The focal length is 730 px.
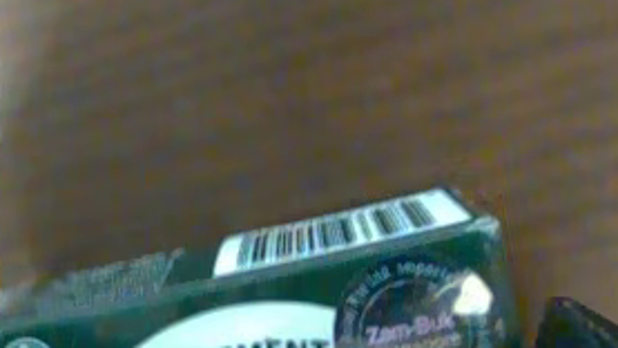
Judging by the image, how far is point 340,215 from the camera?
10.2cm

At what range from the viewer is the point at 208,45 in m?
0.10

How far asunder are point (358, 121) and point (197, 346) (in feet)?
0.13

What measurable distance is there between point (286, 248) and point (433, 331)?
0.063ft

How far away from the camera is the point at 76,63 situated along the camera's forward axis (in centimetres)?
10.4

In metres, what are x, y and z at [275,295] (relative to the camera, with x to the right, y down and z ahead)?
(-0.004, 0.013, 0.080)

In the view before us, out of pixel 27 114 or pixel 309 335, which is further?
pixel 27 114

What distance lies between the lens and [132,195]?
10.7 centimetres

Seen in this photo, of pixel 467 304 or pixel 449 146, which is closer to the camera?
pixel 467 304

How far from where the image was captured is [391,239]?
0.273 ft

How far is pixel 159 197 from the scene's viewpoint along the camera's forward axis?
10.7 centimetres

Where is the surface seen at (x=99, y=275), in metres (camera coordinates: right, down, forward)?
(-0.030, 0.014, 0.102)

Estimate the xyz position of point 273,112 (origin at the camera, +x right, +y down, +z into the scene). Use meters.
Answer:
(-0.005, -0.009, 0.105)

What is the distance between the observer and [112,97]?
0.10 m

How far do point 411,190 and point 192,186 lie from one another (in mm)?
31

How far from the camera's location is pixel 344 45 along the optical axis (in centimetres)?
10.3

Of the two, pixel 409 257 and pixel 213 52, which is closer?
pixel 409 257

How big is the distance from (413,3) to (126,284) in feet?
0.18

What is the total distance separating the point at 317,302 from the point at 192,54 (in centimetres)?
4.3

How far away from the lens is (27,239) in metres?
0.11
